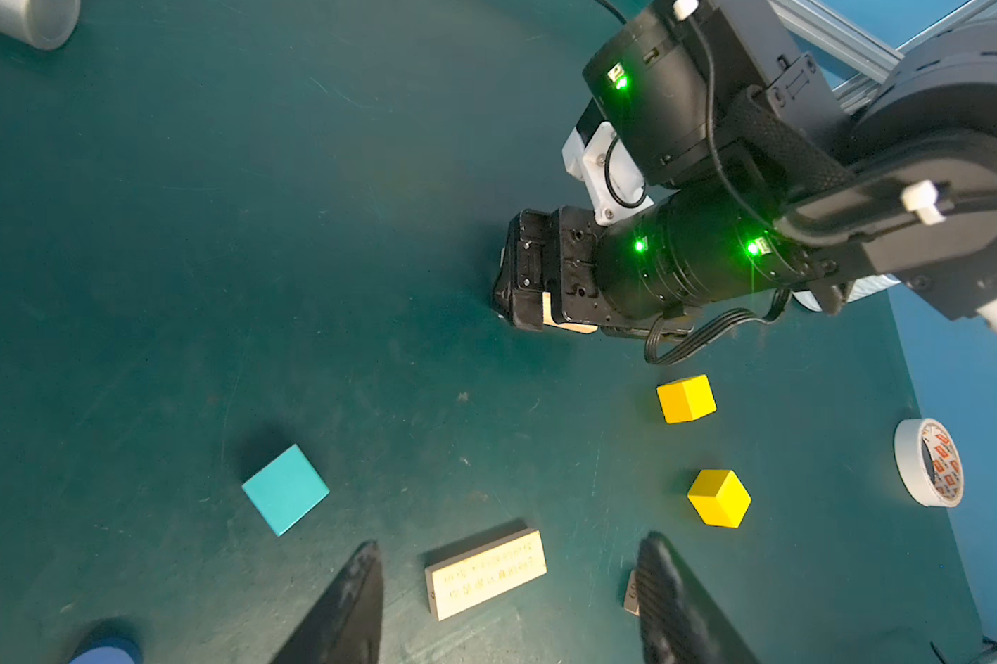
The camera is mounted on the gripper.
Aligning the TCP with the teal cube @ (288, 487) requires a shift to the left.
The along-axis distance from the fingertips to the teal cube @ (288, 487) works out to 0.111 metres.
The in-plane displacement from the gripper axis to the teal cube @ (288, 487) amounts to 0.109 metres to the left and 0.102 metres down.
